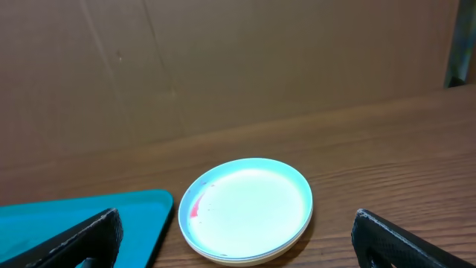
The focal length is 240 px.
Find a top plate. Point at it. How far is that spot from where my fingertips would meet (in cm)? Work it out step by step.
Where the fingertips would meet: pixel (235, 221), depth ~ 9.5 cm
Top plate: pixel (245, 209), depth ~ 34.3 cm
Forward = object depth - fingertip depth = 34.3 - 9.5 = 24.8 cm
Right of the fingertips ~ 1.4 cm
Down from the fingertips ~ 7.4 cm
Distance = sqrt(forward**2 + right**2 + down**2) = sqrt(24.8**2 + 1.4**2 + 7.4**2) = 25.9 cm
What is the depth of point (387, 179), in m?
0.35
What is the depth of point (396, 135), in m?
0.44
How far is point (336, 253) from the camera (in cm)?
26.5
